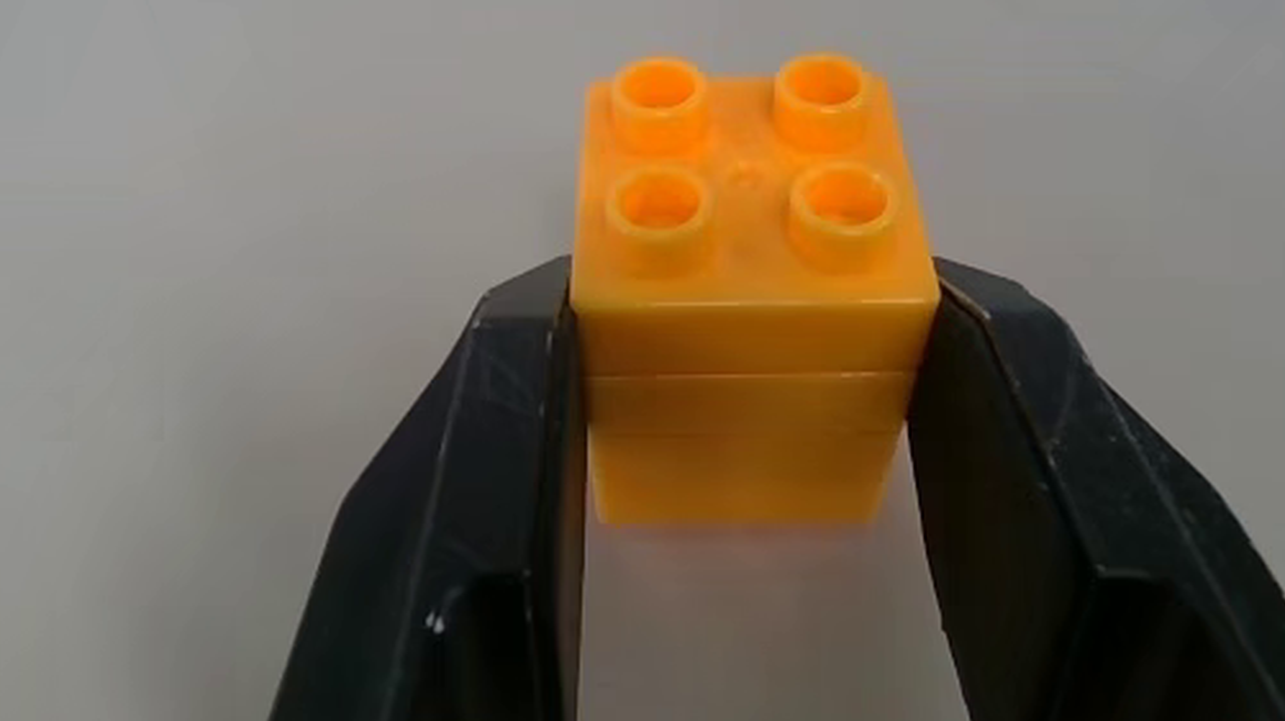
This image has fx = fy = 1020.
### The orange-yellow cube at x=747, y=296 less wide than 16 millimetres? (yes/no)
no

